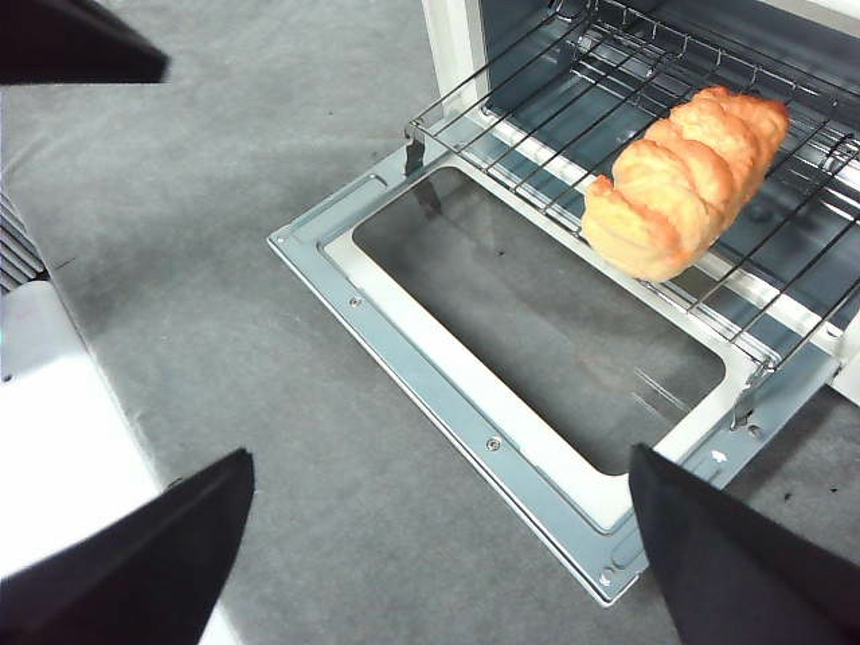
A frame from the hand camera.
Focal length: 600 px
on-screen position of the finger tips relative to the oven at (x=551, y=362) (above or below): Below
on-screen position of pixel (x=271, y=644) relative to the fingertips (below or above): Below
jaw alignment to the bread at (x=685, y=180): 4 inches right, 1 inch up
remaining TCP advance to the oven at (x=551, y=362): 9 inches
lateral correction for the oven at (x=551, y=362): Right
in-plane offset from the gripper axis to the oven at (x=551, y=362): 3 inches right, 3 inches down
